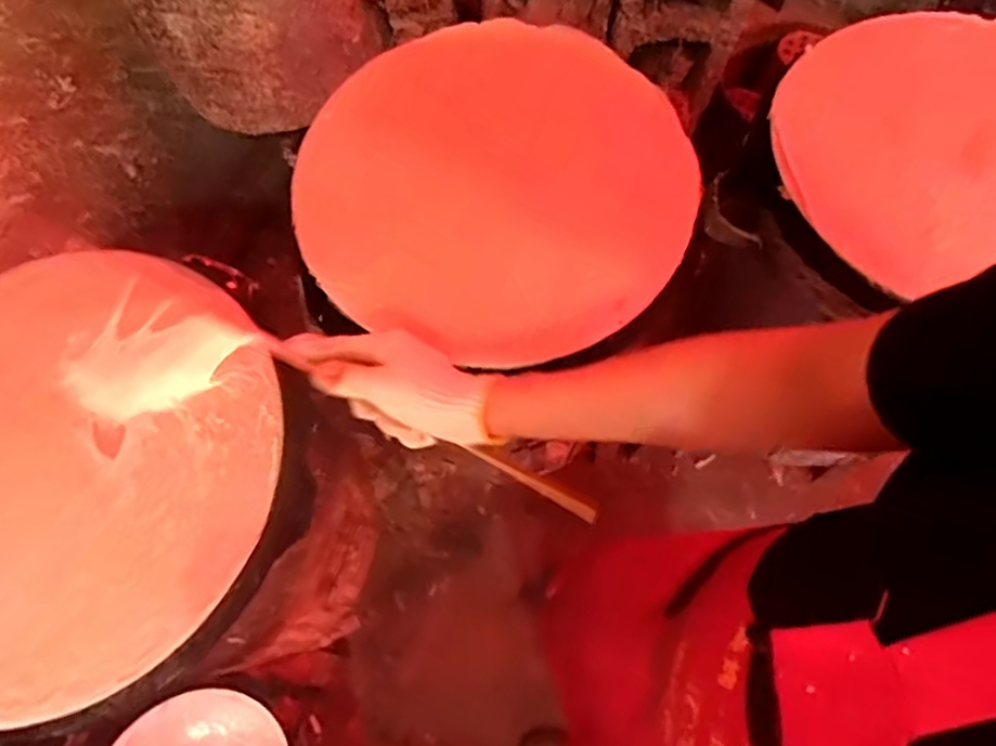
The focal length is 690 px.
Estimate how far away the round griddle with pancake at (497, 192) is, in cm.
65.6
